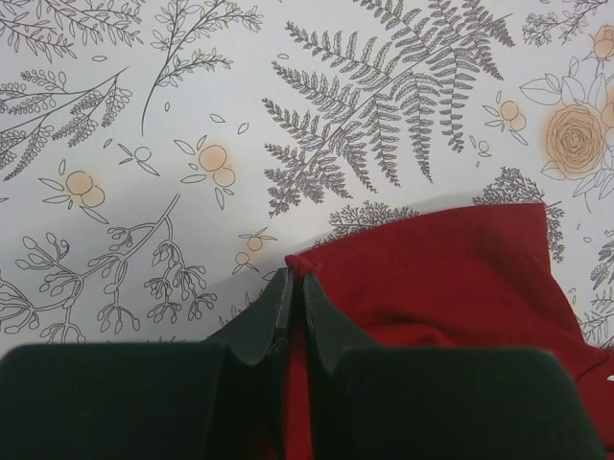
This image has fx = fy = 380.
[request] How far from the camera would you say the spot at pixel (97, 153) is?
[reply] 16.1 centimeters
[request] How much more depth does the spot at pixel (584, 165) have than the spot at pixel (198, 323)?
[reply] 3.4 centimeters
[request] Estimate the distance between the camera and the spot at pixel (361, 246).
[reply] 17.7 centimeters
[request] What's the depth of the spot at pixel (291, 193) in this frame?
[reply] 17.7 centimeters
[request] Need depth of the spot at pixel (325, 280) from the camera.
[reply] 17.5 centimeters
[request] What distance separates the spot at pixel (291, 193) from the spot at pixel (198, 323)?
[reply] 7.4 centimeters
